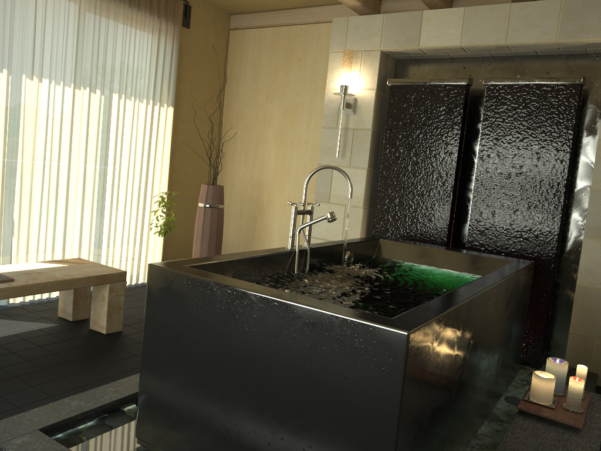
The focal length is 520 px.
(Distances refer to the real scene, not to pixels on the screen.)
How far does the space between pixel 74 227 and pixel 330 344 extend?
10.2 ft

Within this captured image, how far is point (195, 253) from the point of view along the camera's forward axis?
432 cm

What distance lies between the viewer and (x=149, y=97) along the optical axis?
4.49 meters

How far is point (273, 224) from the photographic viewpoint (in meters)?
5.03

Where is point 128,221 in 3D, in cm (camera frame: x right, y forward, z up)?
(-149, 449, -3)

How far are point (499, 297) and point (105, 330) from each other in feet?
7.79

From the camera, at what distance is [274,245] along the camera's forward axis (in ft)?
16.5

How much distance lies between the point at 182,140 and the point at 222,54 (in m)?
1.01

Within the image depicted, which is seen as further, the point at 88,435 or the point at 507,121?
the point at 507,121

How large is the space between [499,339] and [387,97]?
91.4 inches

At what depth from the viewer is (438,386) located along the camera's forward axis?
1755 millimetres

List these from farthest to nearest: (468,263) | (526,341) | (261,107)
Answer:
1. (261,107)
2. (526,341)
3. (468,263)

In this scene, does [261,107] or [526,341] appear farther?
[261,107]

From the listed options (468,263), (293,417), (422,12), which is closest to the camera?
(293,417)

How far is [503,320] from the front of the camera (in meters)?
2.60

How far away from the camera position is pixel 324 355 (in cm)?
159

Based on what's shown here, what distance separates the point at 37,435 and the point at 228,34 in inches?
168

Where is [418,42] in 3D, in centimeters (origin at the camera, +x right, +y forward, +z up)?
(88, 387, 130)

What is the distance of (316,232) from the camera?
4387 millimetres

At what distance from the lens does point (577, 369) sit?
2444 mm

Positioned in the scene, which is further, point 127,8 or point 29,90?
point 127,8

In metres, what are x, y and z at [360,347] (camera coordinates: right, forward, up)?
(0.18, 1.52, -0.38)

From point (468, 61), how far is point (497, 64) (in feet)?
0.73
